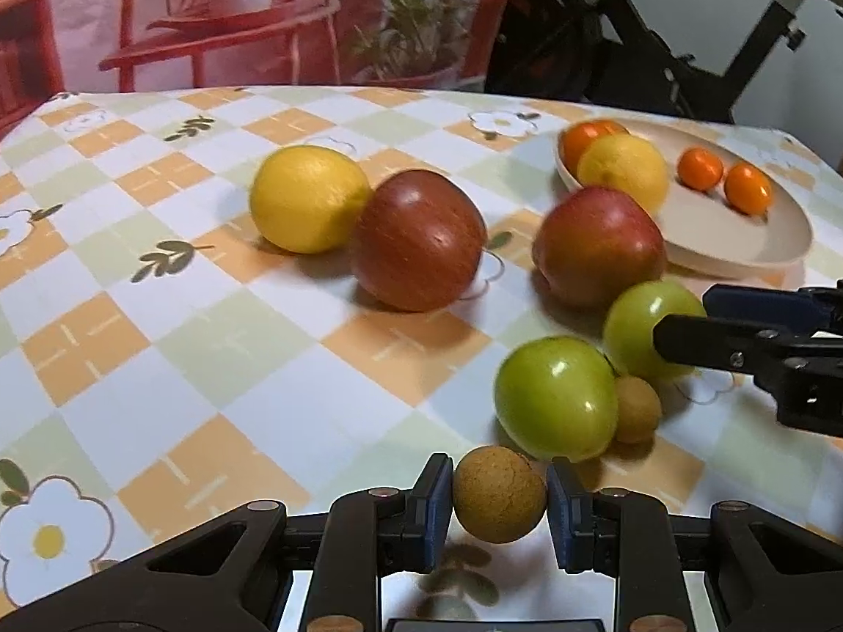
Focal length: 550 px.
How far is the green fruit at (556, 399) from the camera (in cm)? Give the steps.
Physical size ~ 4.4 cm
Endpoints: (494, 399), (616, 399)
Size in pixels = 616 - 494 = 122 px
Depth = focal length * physical size / size in pixels = 550 * 4.4 / 122 = 19.8 cm
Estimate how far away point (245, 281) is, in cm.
25.3
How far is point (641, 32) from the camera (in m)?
1.14
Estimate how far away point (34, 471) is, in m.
0.16
